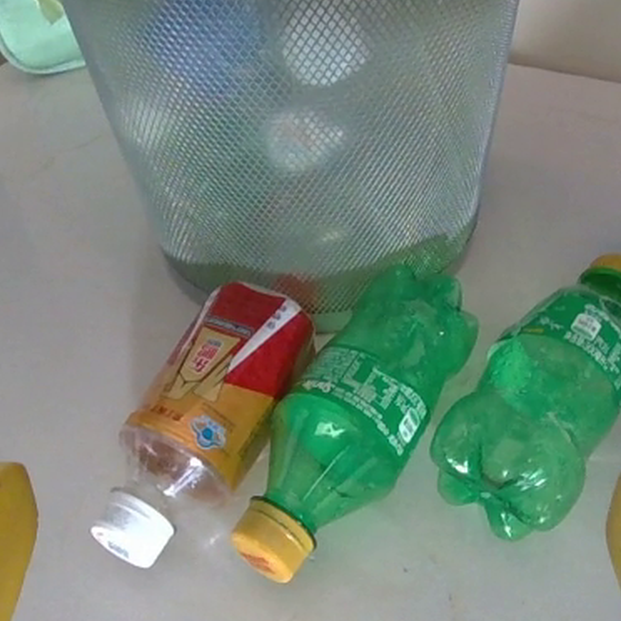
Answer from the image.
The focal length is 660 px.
Query: Give the horizontal direction the red-labelled bottle located at (214, 383) has to move in to be centred in the image.
Result: right
Query: With respect to the picture, does the red-labelled bottle located at (214, 383) head down or up to reach the bin located at (284, 82)?
Result: up
Query: In this frame, does nudging the gripper right put more distance between it and the bin located at (284, 82)? Return a boolean.
Result: true
